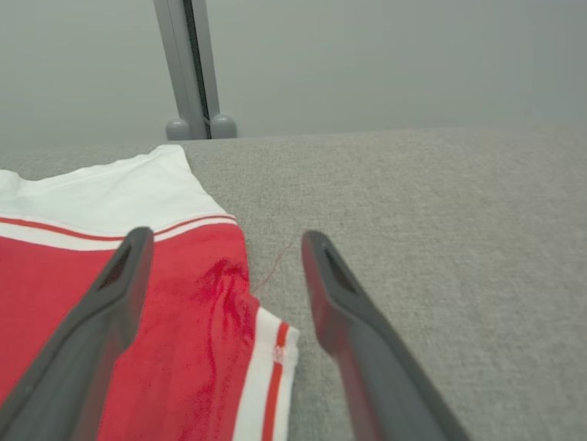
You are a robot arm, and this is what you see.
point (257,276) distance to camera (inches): 6.9
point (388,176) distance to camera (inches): 9.5
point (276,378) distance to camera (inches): 5.2
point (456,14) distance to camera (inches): 18.9
